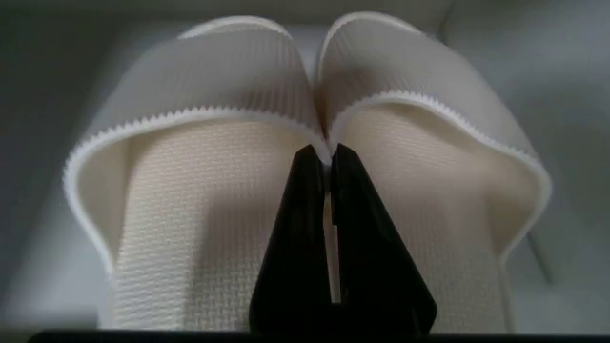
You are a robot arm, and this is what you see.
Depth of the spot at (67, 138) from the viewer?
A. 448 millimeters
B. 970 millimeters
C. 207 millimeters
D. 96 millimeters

C.

